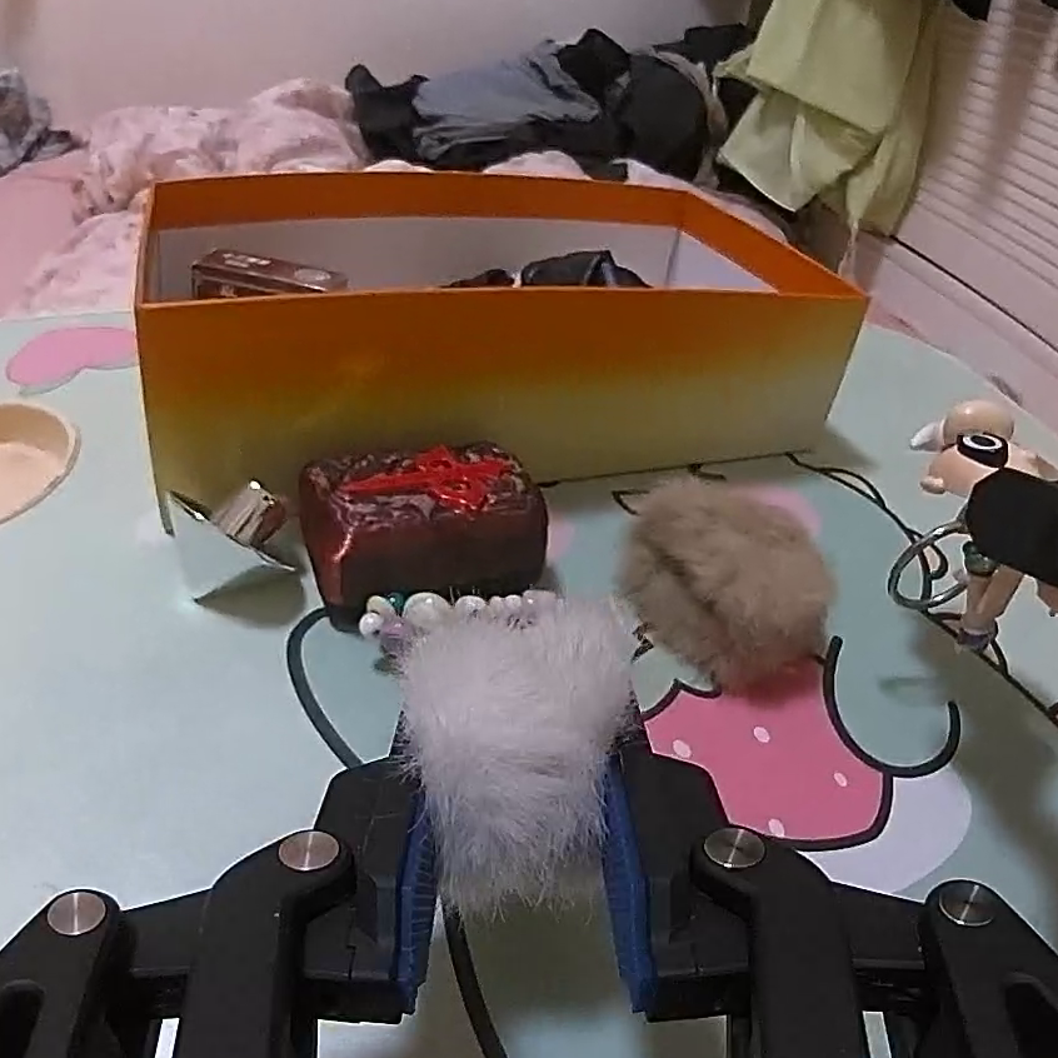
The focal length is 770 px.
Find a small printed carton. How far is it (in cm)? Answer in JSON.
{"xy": [265, 277], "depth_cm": 24.2}
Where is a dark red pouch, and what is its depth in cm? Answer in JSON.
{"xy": [422, 514], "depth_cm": 17.7}
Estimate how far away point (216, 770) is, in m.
0.142
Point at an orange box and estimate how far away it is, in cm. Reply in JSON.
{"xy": [500, 380], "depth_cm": 20.6}
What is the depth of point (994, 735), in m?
0.176
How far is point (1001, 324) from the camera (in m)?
0.886
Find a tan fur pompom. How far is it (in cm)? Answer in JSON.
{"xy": [728, 587], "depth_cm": 17.2}
